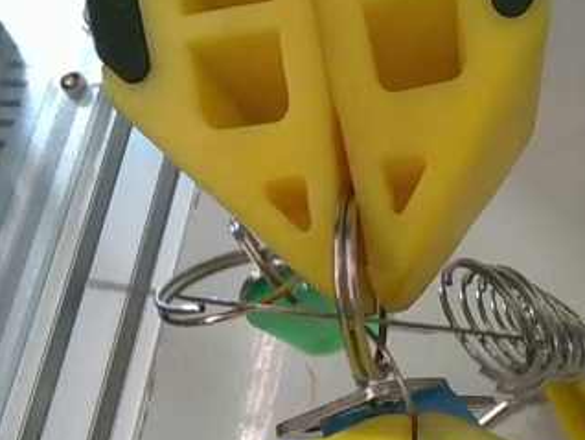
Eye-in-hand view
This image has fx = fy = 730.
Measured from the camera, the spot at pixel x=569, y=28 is 0.298m away.
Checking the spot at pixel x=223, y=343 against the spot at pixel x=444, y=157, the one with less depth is the spot at pixel x=444, y=157.
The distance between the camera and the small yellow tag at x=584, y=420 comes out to 0.234m.
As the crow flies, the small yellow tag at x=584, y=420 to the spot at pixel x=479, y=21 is 0.197m.
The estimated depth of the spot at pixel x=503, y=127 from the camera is 0.080m.
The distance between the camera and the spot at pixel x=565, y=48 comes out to 0.295m.
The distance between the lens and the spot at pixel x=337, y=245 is 0.080m.
